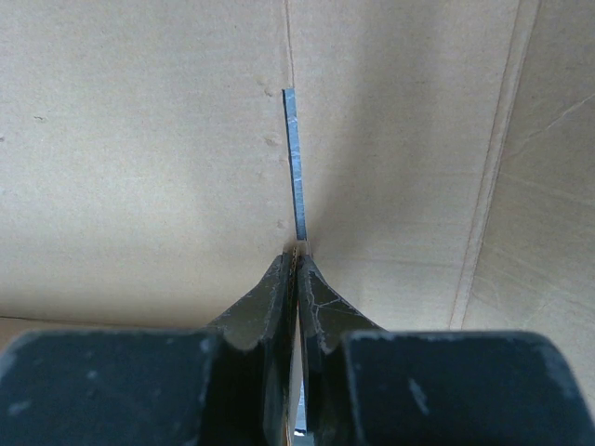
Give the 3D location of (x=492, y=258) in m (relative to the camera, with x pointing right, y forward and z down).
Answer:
(0.075, 0.138, 0.013)

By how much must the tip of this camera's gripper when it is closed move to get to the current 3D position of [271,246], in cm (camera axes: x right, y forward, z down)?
(-0.9, 0.3, -0.7)

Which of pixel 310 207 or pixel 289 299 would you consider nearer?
pixel 289 299

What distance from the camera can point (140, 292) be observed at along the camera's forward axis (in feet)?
0.603

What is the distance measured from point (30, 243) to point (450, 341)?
0.673 ft

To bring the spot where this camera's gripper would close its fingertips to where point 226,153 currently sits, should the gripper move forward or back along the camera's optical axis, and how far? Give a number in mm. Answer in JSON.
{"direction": "back", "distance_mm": 18}

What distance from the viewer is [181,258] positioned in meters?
0.165

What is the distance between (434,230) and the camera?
0.135 metres

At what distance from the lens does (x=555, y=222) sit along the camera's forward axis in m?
0.126

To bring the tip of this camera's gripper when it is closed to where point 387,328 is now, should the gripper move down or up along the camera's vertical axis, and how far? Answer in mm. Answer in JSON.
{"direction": "down", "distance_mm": 31}

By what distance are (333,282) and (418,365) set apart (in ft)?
0.414

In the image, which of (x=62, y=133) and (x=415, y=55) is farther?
(x=62, y=133)

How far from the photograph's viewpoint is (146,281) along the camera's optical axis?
0.585 feet

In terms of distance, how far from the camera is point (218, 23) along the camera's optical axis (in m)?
0.108

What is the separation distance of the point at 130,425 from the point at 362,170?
10.9cm

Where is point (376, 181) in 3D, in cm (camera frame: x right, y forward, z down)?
(2.8, 12.8, -1.5)

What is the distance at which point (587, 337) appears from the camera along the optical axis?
0.152 metres

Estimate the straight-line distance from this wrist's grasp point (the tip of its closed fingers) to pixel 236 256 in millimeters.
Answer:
27

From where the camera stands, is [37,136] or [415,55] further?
[37,136]

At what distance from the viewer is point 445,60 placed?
0.104 meters

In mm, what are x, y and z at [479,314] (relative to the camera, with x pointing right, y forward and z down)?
(78, 155, 39)

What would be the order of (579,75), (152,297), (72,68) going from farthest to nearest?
1. (152,297)
2. (72,68)
3. (579,75)

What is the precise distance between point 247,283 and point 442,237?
86 millimetres

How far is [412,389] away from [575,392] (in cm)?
1.4

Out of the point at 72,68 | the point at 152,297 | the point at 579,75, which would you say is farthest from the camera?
the point at 152,297

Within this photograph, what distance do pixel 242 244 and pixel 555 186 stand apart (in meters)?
0.116

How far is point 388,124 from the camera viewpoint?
0.382ft
